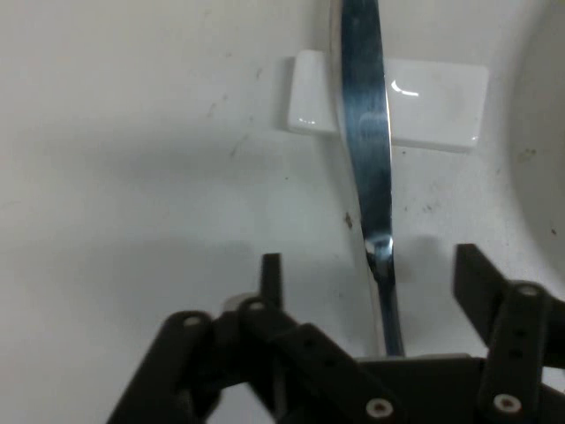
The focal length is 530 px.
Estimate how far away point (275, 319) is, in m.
0.135
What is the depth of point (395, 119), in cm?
20.6
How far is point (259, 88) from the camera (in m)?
0.228
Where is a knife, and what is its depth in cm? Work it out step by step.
Position in the image: (367, 132)
Edge pixels: (354, 180), (391, 176)
Size in the image = sqrt((391 - 354)^2 + (180 - 176)^2) = 37 px
Real size: about 1.5 cm
Distance = focal length * real size / size in the image = 530 * 1.5 / 37 = 21.5 cm
